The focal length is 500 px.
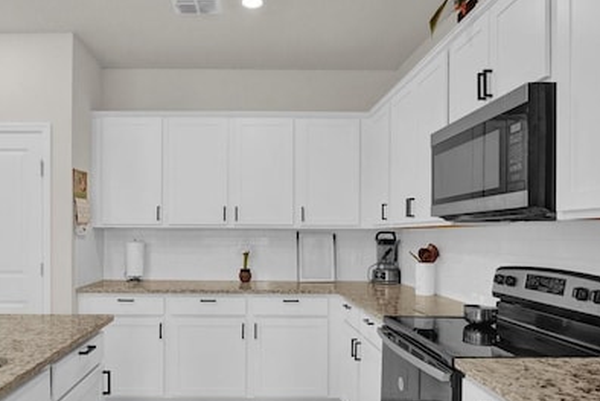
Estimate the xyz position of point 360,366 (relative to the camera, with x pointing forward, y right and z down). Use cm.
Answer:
(308, 36, 102)

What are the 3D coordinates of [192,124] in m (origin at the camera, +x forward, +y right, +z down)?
(3.99, -0.88, -0.61)

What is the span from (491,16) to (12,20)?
9.80 feet

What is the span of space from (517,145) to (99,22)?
2.80 m

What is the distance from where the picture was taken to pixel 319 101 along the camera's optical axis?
178 inches

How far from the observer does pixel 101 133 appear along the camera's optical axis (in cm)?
392

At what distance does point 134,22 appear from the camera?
3354 mm

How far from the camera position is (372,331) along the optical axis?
2806 millimetres

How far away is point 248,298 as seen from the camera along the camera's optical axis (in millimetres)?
3708

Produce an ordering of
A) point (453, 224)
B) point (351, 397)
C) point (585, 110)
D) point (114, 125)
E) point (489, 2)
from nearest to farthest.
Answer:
point (585, 110)
point (489, 2)
point (453, 224)
point (351, 397)
point (114, 125)

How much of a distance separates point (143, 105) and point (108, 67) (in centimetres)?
45

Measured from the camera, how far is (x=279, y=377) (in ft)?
12.2

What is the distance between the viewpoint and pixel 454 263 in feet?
10.7

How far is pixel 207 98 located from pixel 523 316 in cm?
311

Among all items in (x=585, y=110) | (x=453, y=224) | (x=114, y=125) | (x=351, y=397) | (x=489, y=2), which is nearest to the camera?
(x=585, y=110)

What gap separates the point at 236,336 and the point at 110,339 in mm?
948

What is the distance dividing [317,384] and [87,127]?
2682 millimetres

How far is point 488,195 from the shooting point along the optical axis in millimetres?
2001

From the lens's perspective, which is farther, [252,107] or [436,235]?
[252,107]

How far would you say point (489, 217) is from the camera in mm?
2057

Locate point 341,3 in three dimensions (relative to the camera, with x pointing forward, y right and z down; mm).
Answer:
(3219, 245, -1217)

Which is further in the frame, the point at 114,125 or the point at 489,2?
the point at 114,125
